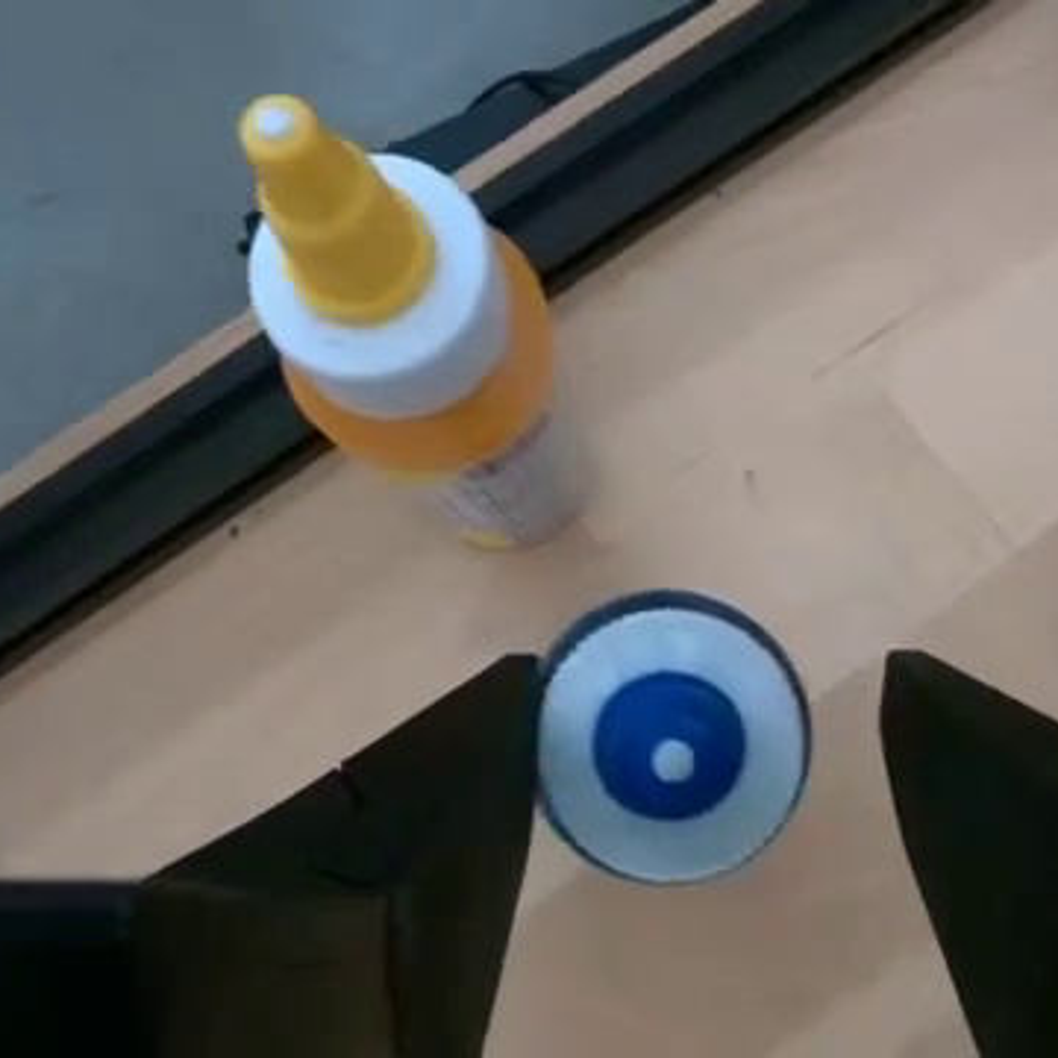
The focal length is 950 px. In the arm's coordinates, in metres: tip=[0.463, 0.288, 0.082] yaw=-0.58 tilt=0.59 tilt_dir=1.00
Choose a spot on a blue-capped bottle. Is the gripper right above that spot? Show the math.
Blue-capped bottle: at (671, 739)
Spot straight below the gripper: (719, 704)
Error right in the image ≈ -0.006 m
Error up in the image ≈ -0.004 m
Image right, in the arm's axes = (cos(yaw), sin(yaw)) = (cos(-0.58), sin(-0.58)) = (0.836, -0.548)
Image up, in the arm's axes = (-sin(yaw), cos(yaw)) = (0.548, 0.836)
Move = error right × image right + error up × image up = -0.006 × (0.836, -0.548) + (-0.004) × (0.548, 0.836) = (-0.007, 0.000) m
Target = tip + move = (0.463, 0.288) + (-0.007, 0.000) = (0.456, 0.288) m
Distance to move = √((-0.007)² + 0.000²) = 0.007 m
Lined up (within 0.02 m)? 0.007 < 0.02, so yes
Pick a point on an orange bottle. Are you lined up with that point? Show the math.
Orange bottle: at (407, 318)
Spot straight below the gripper: (719, 704)
Error right in the image ≈ -0.033 m
Error up in the image ≈ 0.039 m
Image right, in the arm's axes = (cos(yaw), sin(yaw)) = (cos(-0.58), sin(-0.58)) = (0.836, -0.548)
Image up, in the arm's axes = (-sin(yaw), cos(yaw)) = (0.548, 0.836)
Move = error right × image right + error up × image up = -0.033 × (0.836, -0.548) + 0.039 × (0.548, 0.836) = (-0.006, 0.051) m
Target = tip + move = (0.463, 0.288) + (-0.006, 0.051) = (0.457, 0.339) m
Distance to move = √((-0.006)² + 0.051²) = 0.051 m
Lined up (within 0.02 m)? 0.051 ≥ 0.02, so no
